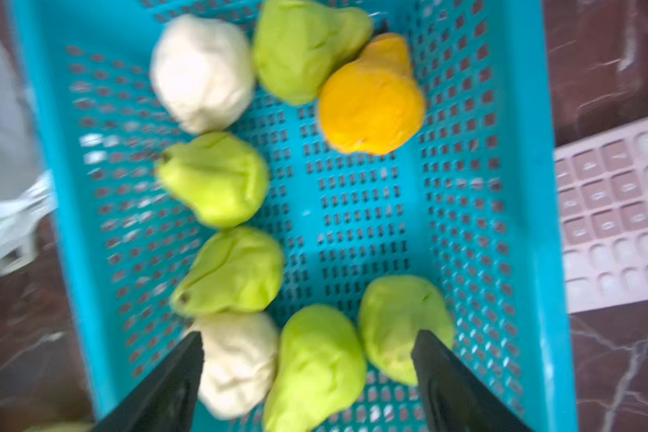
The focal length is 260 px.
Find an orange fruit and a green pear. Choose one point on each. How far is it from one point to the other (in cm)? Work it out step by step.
Orange fruit: pixel (370, 102), depth ≈ 16.4 cm
Green pear: pixel (313, 368), depth ≈ 18.1 cm
Gap across the image ≈ 16.9 cm
Depth gap = 18.1 − 16.4 = 1.7 cm
Distance = √(gap across the image² + depth gap²) = √(16.9² + 1.7²) = 17.0 cm
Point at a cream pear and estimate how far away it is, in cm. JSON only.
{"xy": [236, 360], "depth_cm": 19.5}
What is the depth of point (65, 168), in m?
0.16
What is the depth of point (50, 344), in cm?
30.0
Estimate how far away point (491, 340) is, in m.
0.16
